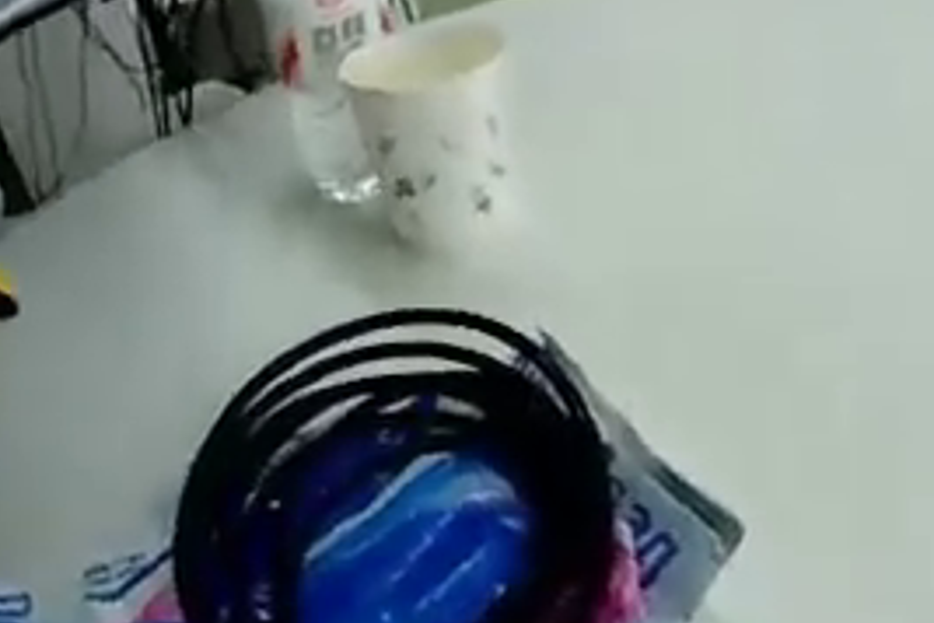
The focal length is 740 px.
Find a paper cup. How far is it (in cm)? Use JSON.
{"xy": [425, 89], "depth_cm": 24.4}
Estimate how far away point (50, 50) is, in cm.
124.6
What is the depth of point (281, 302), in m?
0.294
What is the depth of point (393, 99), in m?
0.246
